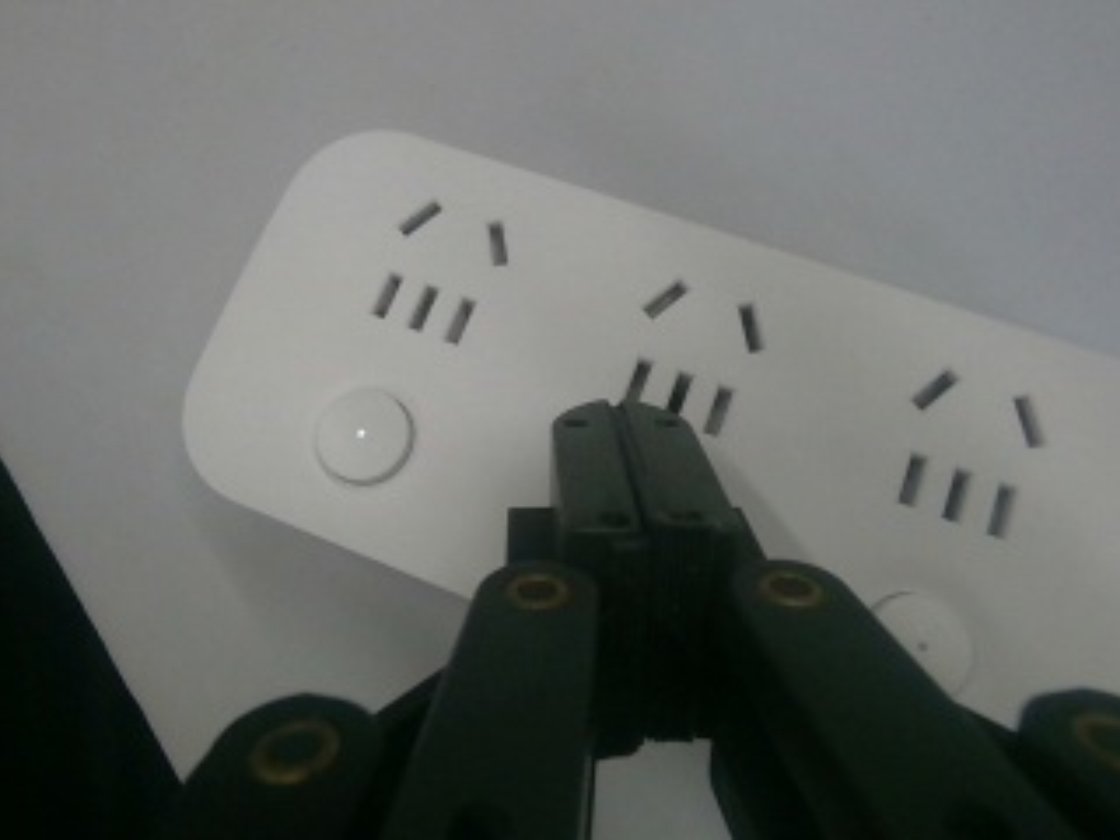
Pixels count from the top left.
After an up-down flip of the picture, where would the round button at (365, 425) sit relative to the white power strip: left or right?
left

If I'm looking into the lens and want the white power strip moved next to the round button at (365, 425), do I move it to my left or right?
right

